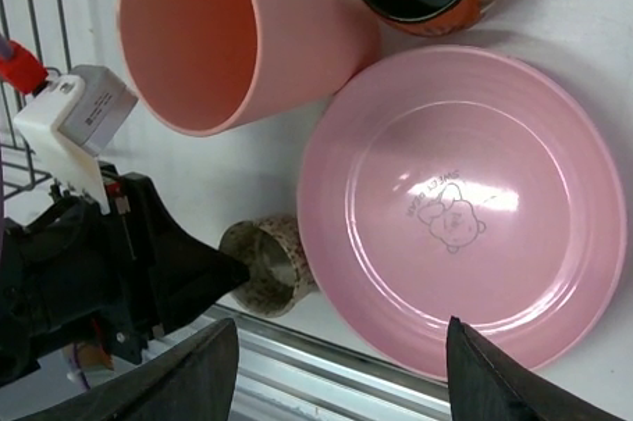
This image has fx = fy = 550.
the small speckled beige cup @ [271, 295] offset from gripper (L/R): Left 0.061m.
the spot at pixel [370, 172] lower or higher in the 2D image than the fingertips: Higher.
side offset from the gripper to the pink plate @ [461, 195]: Right 0.066m.
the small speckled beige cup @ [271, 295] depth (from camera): 0.414m.
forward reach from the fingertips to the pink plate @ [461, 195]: 0.162m.
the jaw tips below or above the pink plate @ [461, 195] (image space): Below.
